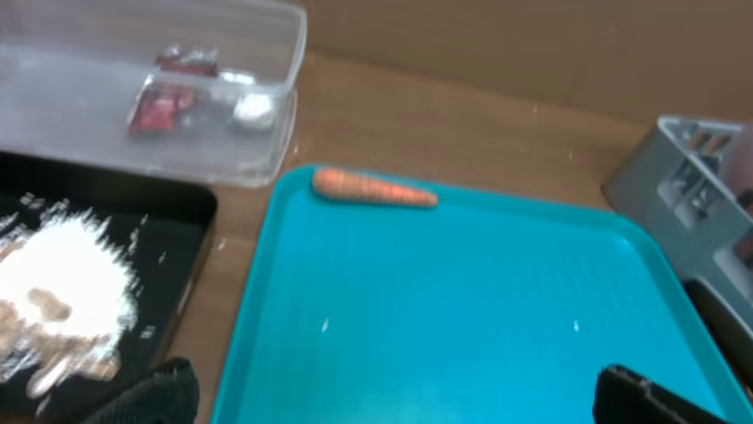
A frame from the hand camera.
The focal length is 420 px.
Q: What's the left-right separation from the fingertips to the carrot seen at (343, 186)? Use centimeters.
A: Estimate: 5.2 centimeters left.
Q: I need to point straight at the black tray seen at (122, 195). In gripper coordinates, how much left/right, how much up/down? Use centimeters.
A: Go 22.6 centimeters left and 5.0 centimeters down.
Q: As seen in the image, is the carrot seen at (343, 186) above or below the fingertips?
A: The carrot seen at (343, 186) appears above the fingertips in the image.
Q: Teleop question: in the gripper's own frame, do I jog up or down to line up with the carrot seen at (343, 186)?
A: Shift down.
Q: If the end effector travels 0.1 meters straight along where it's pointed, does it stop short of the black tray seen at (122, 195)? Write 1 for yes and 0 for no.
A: 1
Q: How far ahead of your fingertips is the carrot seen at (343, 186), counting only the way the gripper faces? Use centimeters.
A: Approximately 30.3 centimeters.
